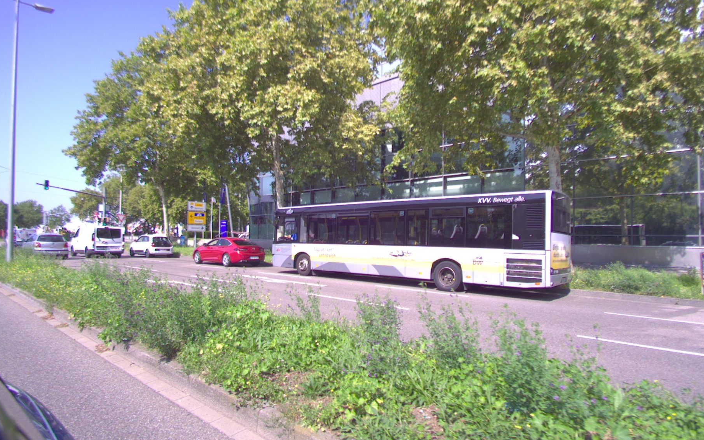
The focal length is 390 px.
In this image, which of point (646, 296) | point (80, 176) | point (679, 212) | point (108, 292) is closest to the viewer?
point (108, 292)

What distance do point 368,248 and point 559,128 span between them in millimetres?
7002

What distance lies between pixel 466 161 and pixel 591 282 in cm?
951

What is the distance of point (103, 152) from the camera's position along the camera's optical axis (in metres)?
30.3

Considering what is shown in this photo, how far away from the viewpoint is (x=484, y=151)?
19147 millimetres

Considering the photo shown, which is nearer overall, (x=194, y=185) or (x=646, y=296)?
(x=646, y=296)

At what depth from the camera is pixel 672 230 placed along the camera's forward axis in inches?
721

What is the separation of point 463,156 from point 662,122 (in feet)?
23.3

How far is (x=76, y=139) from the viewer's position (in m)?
29.1

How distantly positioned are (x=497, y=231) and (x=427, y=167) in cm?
660

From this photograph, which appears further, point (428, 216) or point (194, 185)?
point (194, 185)

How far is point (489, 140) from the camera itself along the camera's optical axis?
61.8ft

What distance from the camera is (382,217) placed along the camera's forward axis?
14.4 m

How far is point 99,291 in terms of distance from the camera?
7.16 meters

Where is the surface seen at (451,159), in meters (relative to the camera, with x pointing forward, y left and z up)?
(18.24, -4.70, 2.75)

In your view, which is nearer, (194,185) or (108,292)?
(108,292)

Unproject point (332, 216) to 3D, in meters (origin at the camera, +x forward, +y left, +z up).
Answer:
(16.33, 0.83, 0.13)

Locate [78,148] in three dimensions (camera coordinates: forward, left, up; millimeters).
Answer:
(29719, 21169, 5343)

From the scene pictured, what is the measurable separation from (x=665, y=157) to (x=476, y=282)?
26.6 feet

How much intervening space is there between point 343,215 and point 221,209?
57.5 metres

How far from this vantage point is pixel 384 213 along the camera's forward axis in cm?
1456

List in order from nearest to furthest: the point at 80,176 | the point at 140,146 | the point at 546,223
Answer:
the point at 546,223 < the point at 140,146 < the point at 80,176

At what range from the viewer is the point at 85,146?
96.5 feet
